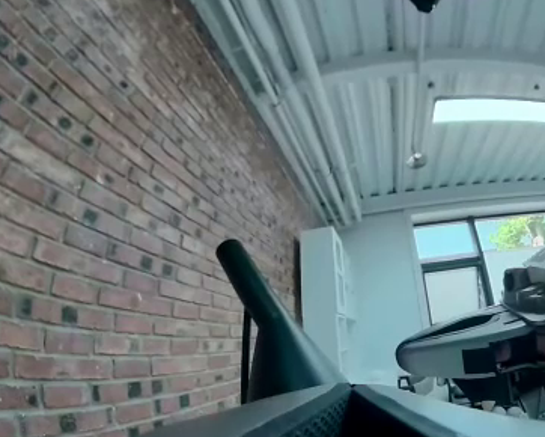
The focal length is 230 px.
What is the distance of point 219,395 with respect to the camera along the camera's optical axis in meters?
0.729

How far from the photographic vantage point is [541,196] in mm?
1874

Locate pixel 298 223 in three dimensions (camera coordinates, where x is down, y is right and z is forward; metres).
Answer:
(0.042, 0.221, 1.983)

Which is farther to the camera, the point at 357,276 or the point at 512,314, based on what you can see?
the point at 357,276

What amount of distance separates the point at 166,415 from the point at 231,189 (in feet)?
3.142

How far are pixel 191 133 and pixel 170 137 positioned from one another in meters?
0.133

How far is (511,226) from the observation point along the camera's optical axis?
2139 millimetres

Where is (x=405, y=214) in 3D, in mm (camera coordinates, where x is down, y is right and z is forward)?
(-118, 1781, 2777)

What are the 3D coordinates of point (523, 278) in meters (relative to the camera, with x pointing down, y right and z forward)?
(0.037, 0.197, 0.107)

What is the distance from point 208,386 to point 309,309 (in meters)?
0.901

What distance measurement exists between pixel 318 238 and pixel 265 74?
114.3 cm

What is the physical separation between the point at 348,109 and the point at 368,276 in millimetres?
1922

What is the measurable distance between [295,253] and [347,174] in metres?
0.913

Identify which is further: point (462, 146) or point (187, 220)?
point (462, 146)

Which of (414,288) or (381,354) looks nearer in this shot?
(381,354)

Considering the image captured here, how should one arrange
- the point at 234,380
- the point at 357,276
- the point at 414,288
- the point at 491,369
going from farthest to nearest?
the point at 357,276
the point at 414,288
the point at 234,380
the point at 491,369

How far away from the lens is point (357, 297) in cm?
254.6

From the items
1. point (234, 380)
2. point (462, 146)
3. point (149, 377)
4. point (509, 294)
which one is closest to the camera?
point (509, 294)

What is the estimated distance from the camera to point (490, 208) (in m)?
2.280

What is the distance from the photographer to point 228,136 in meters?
1.235

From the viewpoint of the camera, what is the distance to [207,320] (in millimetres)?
825

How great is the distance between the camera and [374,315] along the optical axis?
2348 millimetres

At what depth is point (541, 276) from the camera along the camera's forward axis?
0.084m
